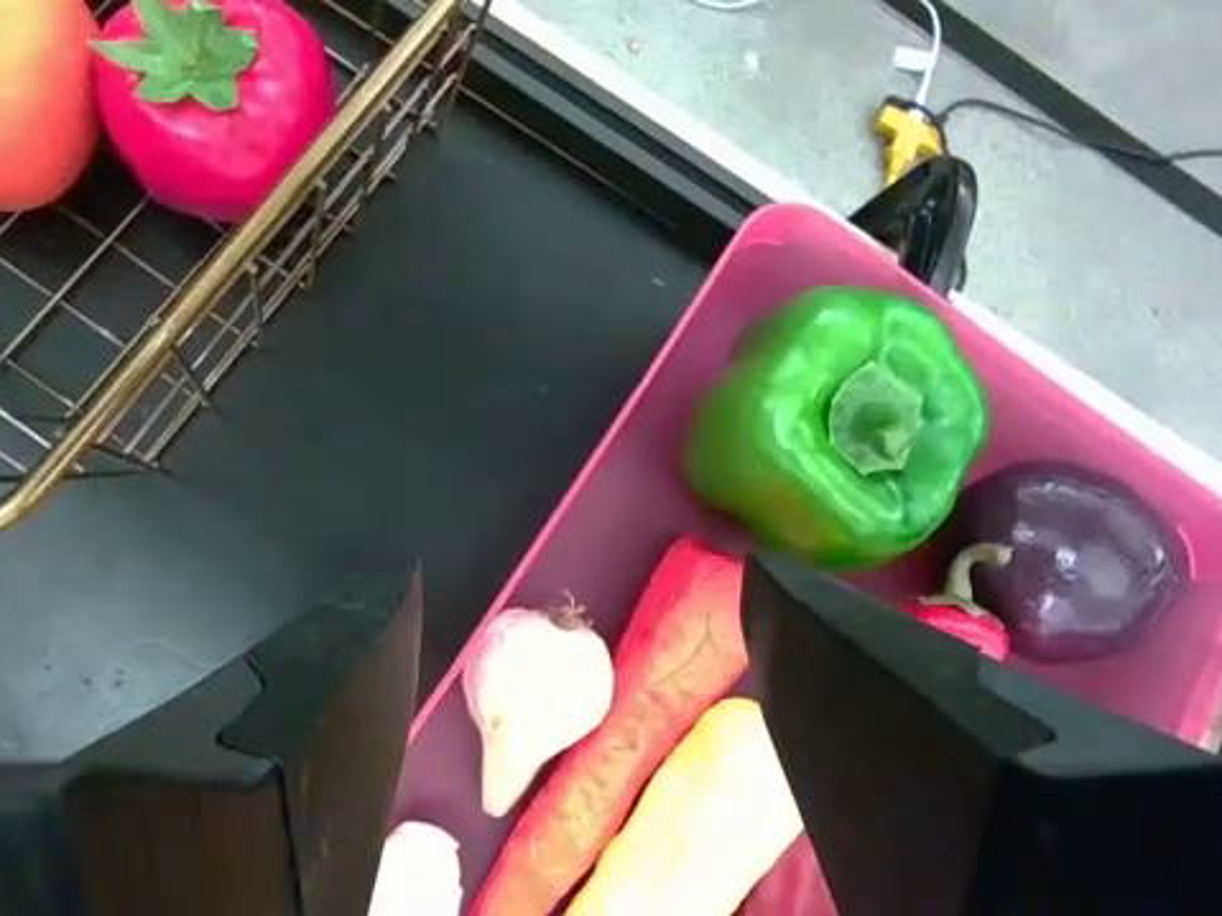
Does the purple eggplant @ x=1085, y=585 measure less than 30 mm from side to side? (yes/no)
No
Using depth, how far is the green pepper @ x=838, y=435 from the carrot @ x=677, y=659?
79 mm
